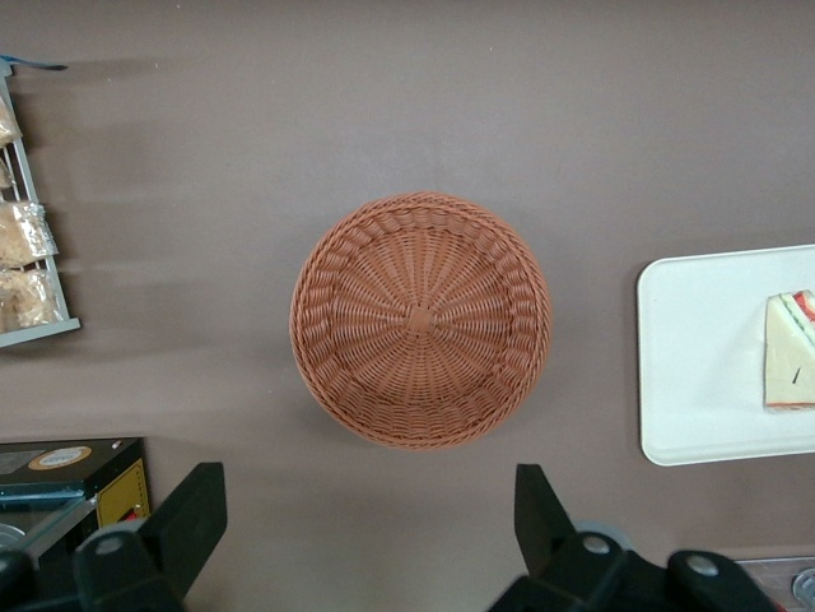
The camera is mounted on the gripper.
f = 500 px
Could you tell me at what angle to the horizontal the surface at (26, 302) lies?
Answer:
17°
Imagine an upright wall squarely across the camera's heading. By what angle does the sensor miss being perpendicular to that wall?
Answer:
8°
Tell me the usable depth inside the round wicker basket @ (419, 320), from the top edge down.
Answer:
0.044m
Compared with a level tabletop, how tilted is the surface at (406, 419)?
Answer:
45°
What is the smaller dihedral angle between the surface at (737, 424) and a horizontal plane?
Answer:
0°
